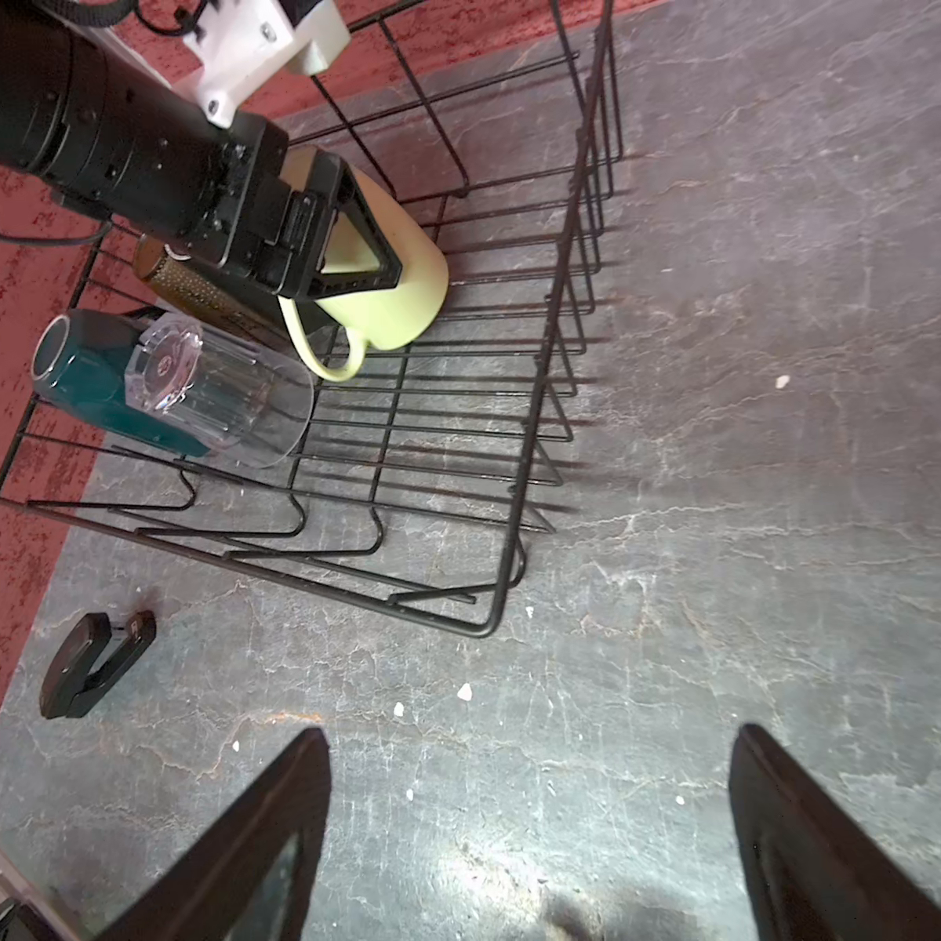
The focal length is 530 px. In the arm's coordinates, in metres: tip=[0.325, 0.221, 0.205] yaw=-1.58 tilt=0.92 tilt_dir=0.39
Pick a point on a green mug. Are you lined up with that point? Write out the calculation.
Green mug: pixel (404, 301)
Going straight down, the gripper lands at: (706, 709)
Error right in the image ≈ -0.155 m
Error up in the image ≈ 0.229 m
Image right, in the arm's axes = (cos(yaw), sin(yaw)) = (cos(-1.58), sin(-1.58)) = (-0.009, -1.000)
Image up, in the arm's axes = (-sin(yaw), cos(yaw)) = (1.000, -0.009)
Move = error right × image right + error up × image up = -0.155 × (-0.009, -1.000) + 0.229 × (1.000, -0.009) = (0.230, 0.153) m
Goal = tip + move = (0.325, 0.221) + (0.230, 0.153) = (0.555, 0.374) m
Length of the move = √(0.230² + 0.153²) = 0.276 m
Lined up (within 0.02 m)? 0.276 ≥ 0.02, so no
